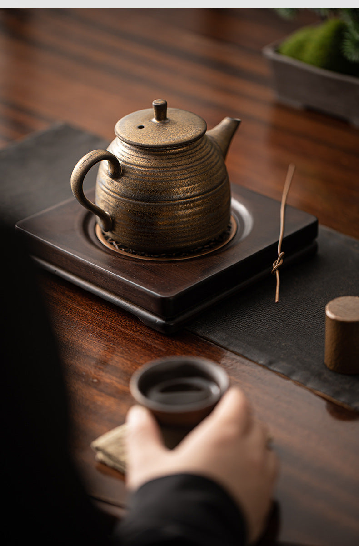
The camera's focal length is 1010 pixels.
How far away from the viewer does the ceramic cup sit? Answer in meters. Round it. From the viewpoint of this photo, the ceramic cup is 0.71 m away.
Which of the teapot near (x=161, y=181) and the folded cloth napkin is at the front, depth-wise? Of the teapot near (x=161, y=181) and the folded cloth napkin, the camera is closer to the folded cloth napkin.
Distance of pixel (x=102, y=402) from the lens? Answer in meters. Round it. Along the camera's viewing axis, pixel (x=102, y=402) is 0.81 m out.
